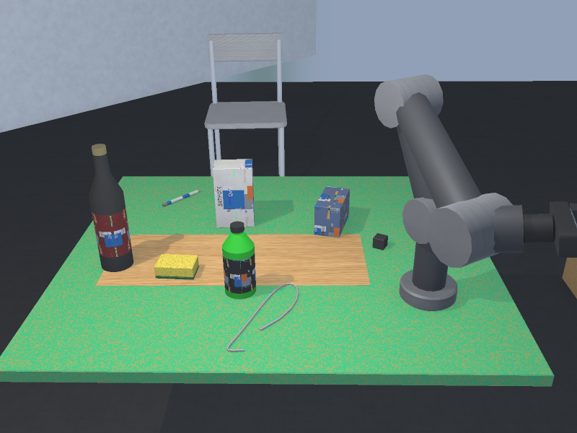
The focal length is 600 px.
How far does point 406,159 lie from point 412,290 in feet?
0.922

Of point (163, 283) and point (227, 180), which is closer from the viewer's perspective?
point (163, 283)

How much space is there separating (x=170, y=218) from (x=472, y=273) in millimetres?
812

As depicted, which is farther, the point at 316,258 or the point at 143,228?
the point at 143,228

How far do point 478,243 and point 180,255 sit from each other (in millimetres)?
765

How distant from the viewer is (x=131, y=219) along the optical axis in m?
1.654

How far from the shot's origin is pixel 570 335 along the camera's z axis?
227.9cm

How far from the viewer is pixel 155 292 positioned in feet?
4.368

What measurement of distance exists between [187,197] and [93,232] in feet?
0.998

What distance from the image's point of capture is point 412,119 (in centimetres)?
110.9

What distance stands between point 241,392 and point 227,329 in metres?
0.894

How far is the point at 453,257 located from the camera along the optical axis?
0.891 m

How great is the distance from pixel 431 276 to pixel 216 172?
610mm

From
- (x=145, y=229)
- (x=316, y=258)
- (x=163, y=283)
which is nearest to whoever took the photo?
(x=163, y=283)

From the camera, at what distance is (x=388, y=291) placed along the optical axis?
132.6 centimetres

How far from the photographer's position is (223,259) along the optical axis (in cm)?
127.9

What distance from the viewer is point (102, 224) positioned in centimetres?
135.2

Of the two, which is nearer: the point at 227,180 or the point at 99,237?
the point at 99,237

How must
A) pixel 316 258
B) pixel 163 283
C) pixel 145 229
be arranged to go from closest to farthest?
pixel 163 283, pixel 316 258, pixel 145 229

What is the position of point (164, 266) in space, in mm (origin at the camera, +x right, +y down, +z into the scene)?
(-284, 115, 1367)

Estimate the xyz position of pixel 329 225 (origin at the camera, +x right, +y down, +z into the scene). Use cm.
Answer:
(10.7, 2.3, 153.7)

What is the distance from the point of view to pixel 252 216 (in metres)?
1.592

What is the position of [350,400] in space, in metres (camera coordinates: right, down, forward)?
(0.206, 0.614, 1.986)
